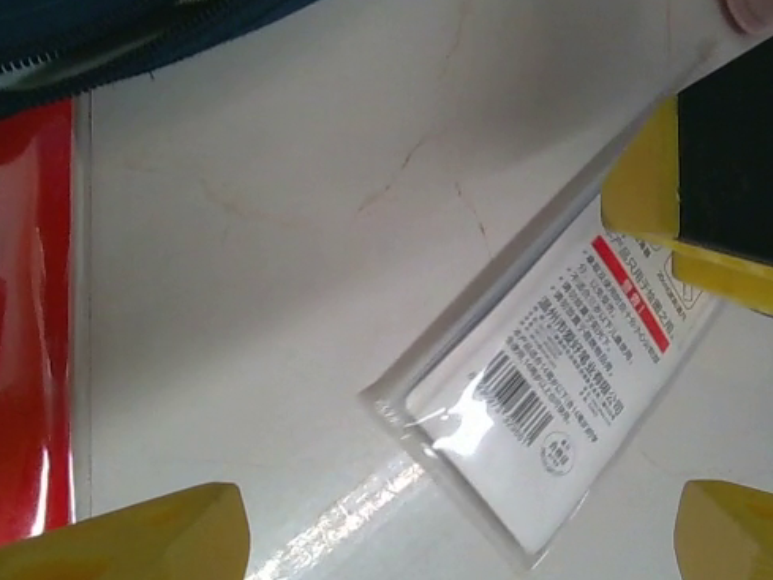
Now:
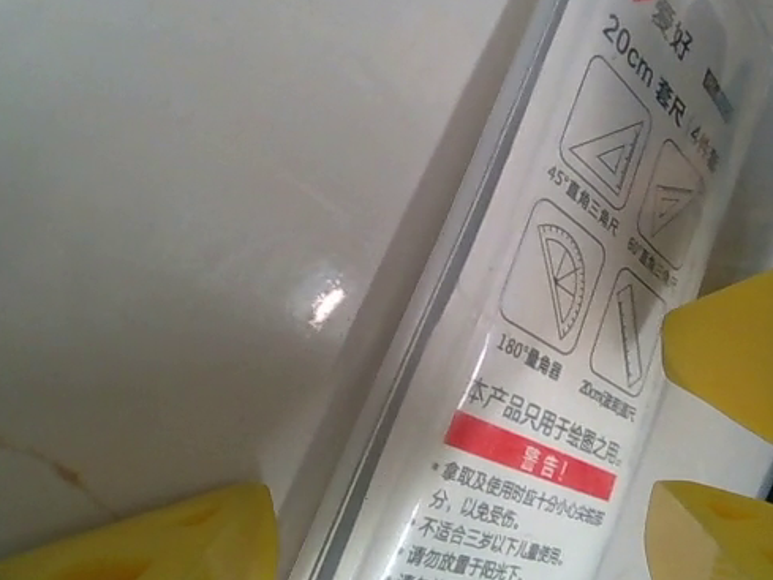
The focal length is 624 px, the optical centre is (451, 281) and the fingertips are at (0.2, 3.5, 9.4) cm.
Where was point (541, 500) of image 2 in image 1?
[627, 314]
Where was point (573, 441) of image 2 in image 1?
[649, 298]
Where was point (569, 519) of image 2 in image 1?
[640, 341]
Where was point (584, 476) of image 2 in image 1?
[651, 323]
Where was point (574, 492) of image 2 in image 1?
[645, 327]
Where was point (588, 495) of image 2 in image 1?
[652, 338]
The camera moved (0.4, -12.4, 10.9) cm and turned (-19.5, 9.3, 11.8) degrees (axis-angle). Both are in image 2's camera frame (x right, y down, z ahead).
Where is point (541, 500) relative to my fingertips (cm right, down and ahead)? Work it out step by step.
In image 1: (627, 314)
Lens distortion: small
Corrected for the turn = (627, 314) rotated by (19.5, -9.3, -11.8) degrees = (508, 72)
Parallax in y = 72 − 500 = -428 px
Pixels from centre = 72 − 281 = -209 px
Depth = (focal length × move down − pixels from centre × move ahead) / parallax = (624 × (-12.4) − (-209) × 10.9) / (-428) = (-7737.6 − (-2278.1)) / (-428) = -5459.5 / (-428) = 12.8 cm
Right of the camera = (x − centre x) × depth / focal length = (541 − 451) × 12.8 / 624 = 1.8 cm
Down from the camera = (y − centre y) × depth / focal length = (500 − 281) × 12.8 / 624 = 4.5 cm
Offset = (right, down, depth) − fingertips = (1.8, 4.5, 12.8) − (0.2, 3.5, 9.4) = (1.6, 1.0, 3.4) cm
Would closing now pinch that exact spot? no
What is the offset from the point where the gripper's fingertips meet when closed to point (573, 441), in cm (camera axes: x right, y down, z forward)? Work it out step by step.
In image 1: (649, 298)
Lens distortion: small
Corrected for the turn = (649, 298) rotated by (19.5, -9.3, -11.8) degrees = (527, 51)
Parallax in y = 51 − 441 = -390 px
Pixels from centre = 51 − 281 = -230 px
Depth = (focal length × move down − pixels from centre × move ahead) / parallax = (624 × (-12.4) − (-230) × 10.9) / (-390) = (-7737.6 − (-2507)) / (-390) = -5230.6 / (-390) = 13.4 cm
Right of the camera = (x − centre x) × depth / focal length = (573 − 451) × 13.4 / 624 = 2.6 cm
Down from the camera = (y − centre y) × depth / focal length = (441 − 281) × 13.4 / 624 = 3.4 cm
Offset = (right, down, depth) − fingertips = (2.6, 3.4, 13.4) − (0.2, 3.5, 9.4) = (2.4, -0.1, 4.0) cm
Would closing now pinch that exact spot? no
